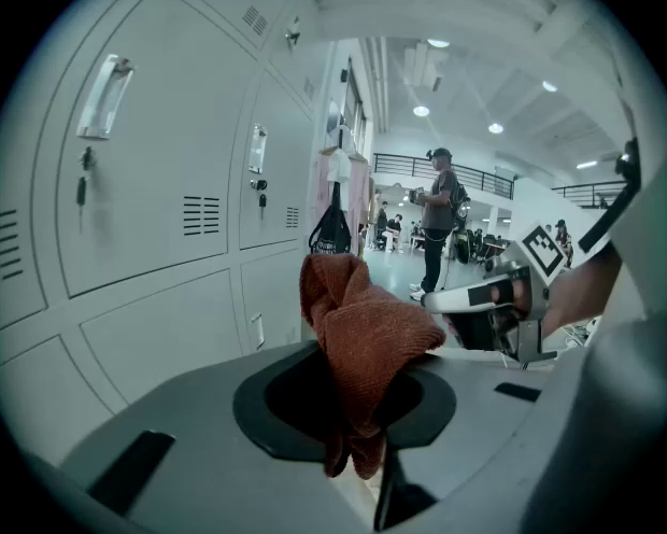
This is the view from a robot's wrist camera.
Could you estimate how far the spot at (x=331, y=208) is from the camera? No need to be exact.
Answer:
119cm
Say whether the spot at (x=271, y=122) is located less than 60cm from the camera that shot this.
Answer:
yes
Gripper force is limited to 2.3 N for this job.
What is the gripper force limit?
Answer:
2.3 N
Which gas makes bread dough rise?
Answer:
Carbon dioxide
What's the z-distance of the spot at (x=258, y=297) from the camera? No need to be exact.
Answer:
39cm
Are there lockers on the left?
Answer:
Yes, there are.
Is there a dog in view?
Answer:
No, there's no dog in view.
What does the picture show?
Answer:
A gripper holds a piece of fabric beside a row of lockers, with people in a large bright hall behind.
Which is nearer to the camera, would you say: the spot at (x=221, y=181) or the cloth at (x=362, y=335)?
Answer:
the cloth at (x=362, y=335)
